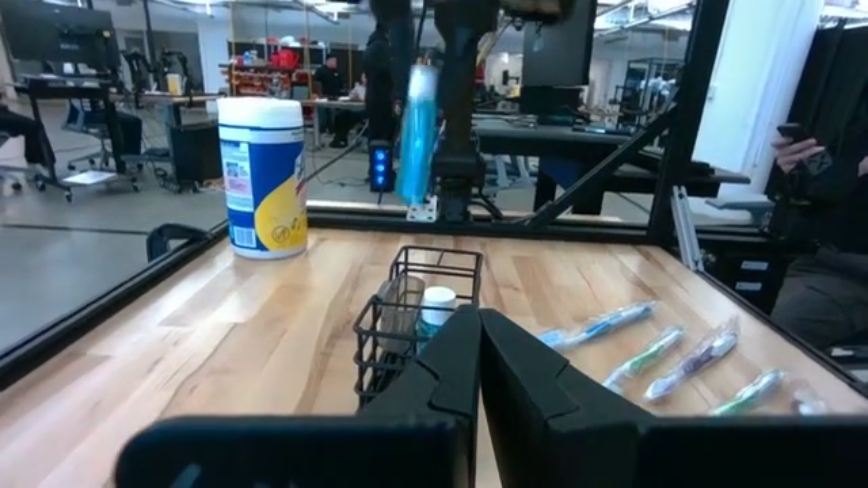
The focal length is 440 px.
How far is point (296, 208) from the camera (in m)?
0.632
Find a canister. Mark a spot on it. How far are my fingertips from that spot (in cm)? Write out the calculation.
Where the fingertips would meet: pixel (478, 325), depth: about 11.0 cm
Canister: pixel (262, 176), depth: about 58.7 cm
Ahead = object depth - fingertip depth = 58.7 - 11.0 = 47.7 cm
Right of the fingertips: about -24.5 cm
Down from the fingertips: about -11.6 cm
Straight-line distance = sqrt(ahead^2 + right^2 + down^2) = sqrt(47.7^2 + (-24.5)^2 + (-11.6)^2) = 54.9 cm
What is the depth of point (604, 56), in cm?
439.8
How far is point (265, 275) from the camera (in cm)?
57.5
